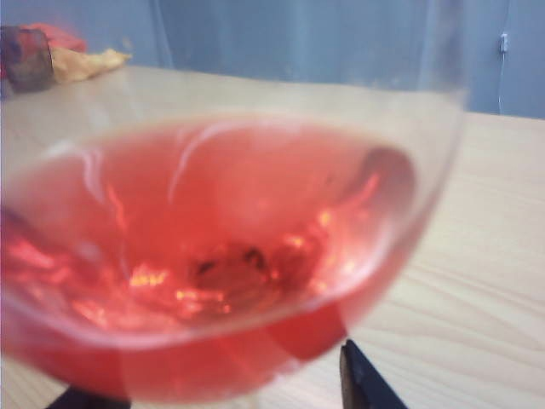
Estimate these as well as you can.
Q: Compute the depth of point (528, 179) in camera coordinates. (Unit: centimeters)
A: The depth is 32.9 centimeters.
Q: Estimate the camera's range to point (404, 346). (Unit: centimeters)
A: About 18.9 centimeters.
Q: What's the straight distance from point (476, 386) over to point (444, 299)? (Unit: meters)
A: 0.053 meters or so.
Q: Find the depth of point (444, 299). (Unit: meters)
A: I'd say 0.214 meters.
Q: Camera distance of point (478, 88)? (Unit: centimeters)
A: It's 146.6 centimeters away.
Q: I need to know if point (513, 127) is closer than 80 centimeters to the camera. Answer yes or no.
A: yes
